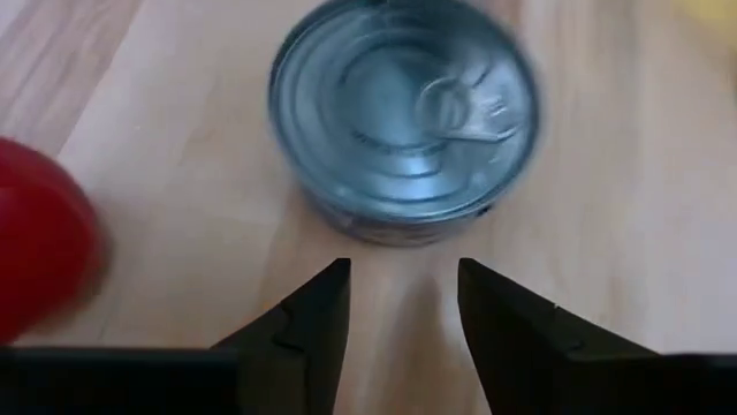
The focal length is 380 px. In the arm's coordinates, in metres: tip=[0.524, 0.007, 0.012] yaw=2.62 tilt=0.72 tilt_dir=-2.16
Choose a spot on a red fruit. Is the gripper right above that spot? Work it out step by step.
Red fruit: at (35, 231)
Spot straight below the gripper: (397, 285)
Offset right in the image ≈ -0.095 m
Offset up in the image ≈ 0.007 m
Image right, in the arm's axes = (cos(yaw), sin(yaw)) = (cos(2.62), sin(2.62)) = (-0.867, 0.498)
Image up, in the arm's axes = (-sin(yaw), cos(yaw)) = (-0.498, -0.867)
Move = offset right × image right + offset up × image up = -0.095 × (-0.867, 0.498) + 0.007 × (-0.498, -0.867) = (0.079, -0.053) m
New position = tip + move = (0.524, 0.007) + (0.079, -0.053) = (0.603, -0.046) m
Distance to move = √(0.079² + (-0.053)²) = 0.095 m
Lined up (within 0.02 m)? 0.095 ≥ 0.02, so no
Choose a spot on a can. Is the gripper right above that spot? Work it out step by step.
Can: at (403, 115)
Spot straight below the gripper: (397, 285)
Offset right in the image ≈ -0.002 m
Offset up in the image ≈ 0.045 m
Image right, in the arm's axes = (cos(yaw), sin(yaw)) = (cos(2.62), sin(2.62)) = (-0.867, 0.498)
Image up, in the arm's axes = (-sin(yaw), cos(yaw)) = (-0.498, -0.867)
Move = offset right × image right + offset up × image up = -0.002 × (-0.867, 0.498) + 0.045 × (-0.498, -0.867) = (-0.021, -0.040) m
New position = tip + move = (0.524, 0.007) + (-0.021, -0.040) = (0.503, -0.033) m
Distance to move = √((-0.021)² + (-0.040)²) = 0.045 m
Lined up (within 0.02 m)? 0.045 ≥ 0.02, so no
